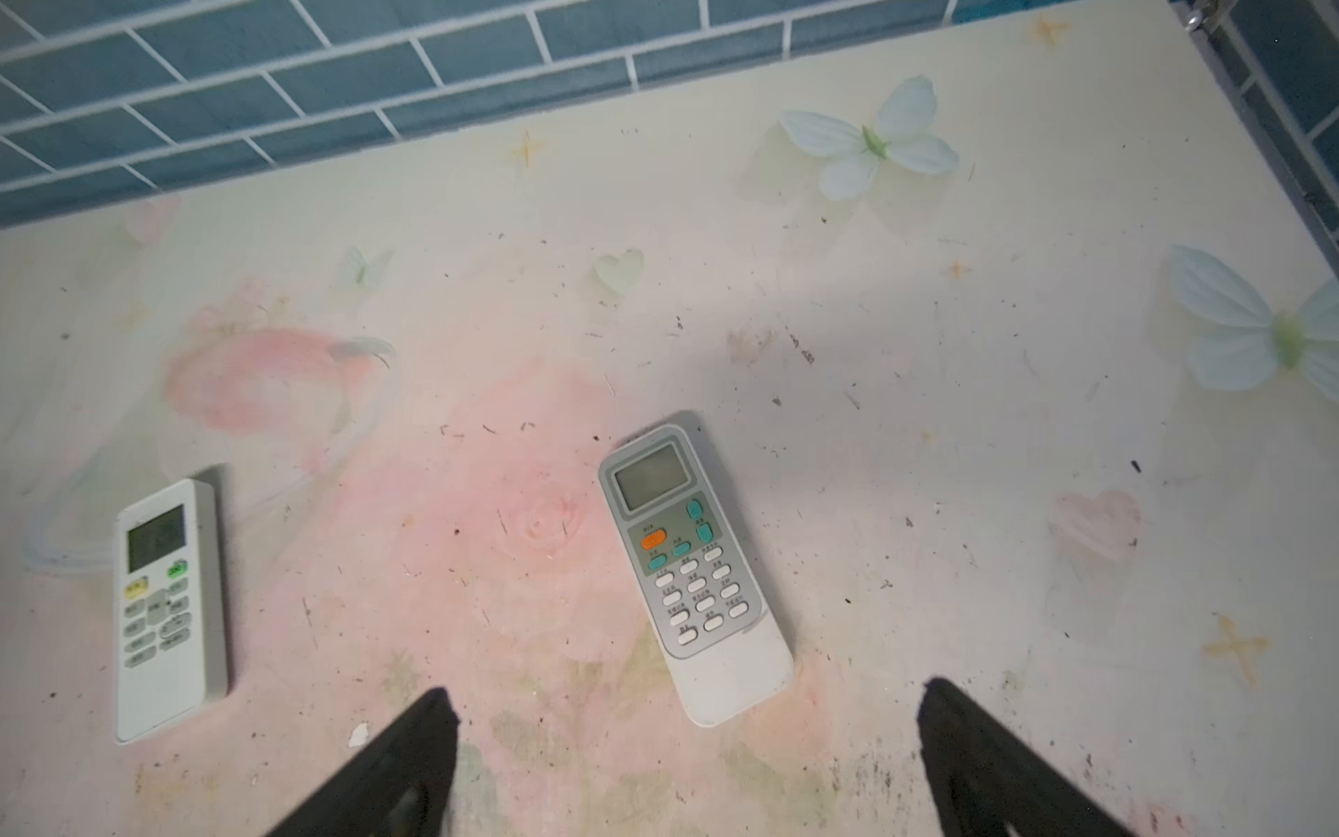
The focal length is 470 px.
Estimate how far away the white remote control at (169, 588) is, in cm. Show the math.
Actual size ≈ 13.0 cm
Edge pixels: (167, 488), (172, 722)
Size in the image = √((172 − 167)² + (722 − 488)²) = 234 px
Depth = focal length × actual size ÷ size in the image = 470 × 13.0 ÷ 234 = 26.1 cm
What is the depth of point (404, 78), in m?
0.379
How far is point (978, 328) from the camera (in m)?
0.269
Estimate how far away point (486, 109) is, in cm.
40.4
